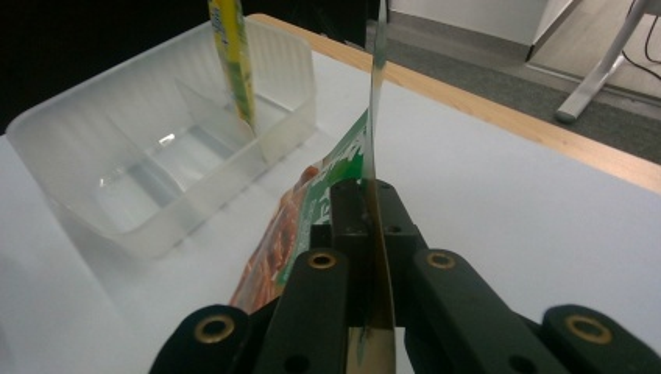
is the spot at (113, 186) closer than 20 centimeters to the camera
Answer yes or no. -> No
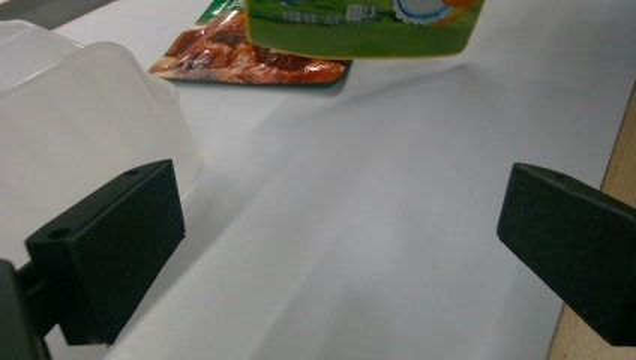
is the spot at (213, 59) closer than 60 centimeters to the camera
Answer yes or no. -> Yes
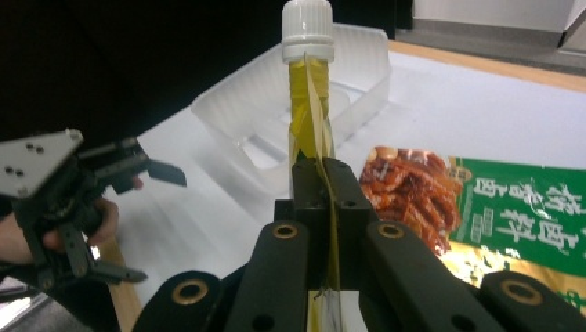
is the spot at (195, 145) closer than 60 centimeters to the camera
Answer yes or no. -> Yes
